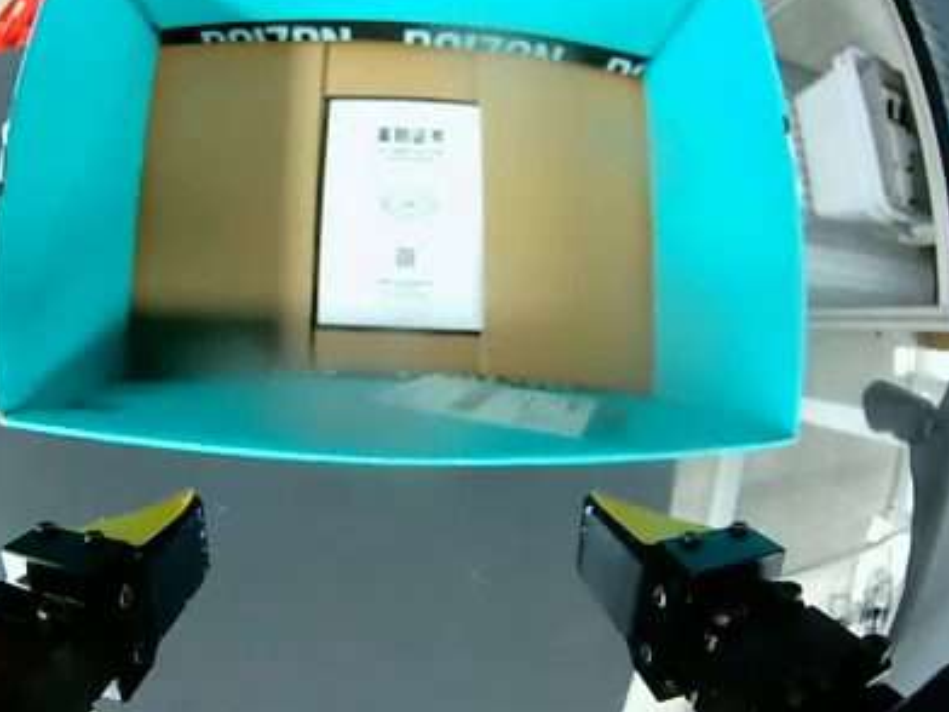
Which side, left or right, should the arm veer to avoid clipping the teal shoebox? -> right
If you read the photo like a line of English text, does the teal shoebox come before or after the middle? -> before
